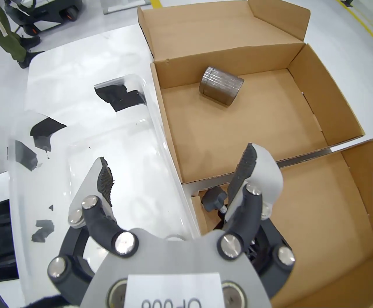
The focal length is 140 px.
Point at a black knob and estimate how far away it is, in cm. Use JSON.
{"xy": [214, 197], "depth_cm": 15.8}
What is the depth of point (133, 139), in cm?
26.7
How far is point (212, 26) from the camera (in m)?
0.323
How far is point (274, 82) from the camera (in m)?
0.297
